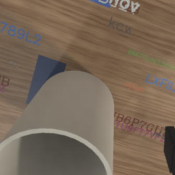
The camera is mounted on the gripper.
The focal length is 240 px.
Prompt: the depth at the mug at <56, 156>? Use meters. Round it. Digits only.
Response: 0.24

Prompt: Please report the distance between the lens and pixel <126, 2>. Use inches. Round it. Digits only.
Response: 8

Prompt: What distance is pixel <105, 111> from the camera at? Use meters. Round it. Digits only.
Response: 0.20

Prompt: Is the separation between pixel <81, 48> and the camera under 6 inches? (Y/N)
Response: N.

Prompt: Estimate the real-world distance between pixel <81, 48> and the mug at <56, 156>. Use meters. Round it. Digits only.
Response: 0.11

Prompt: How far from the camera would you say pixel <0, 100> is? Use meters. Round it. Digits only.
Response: 0.26

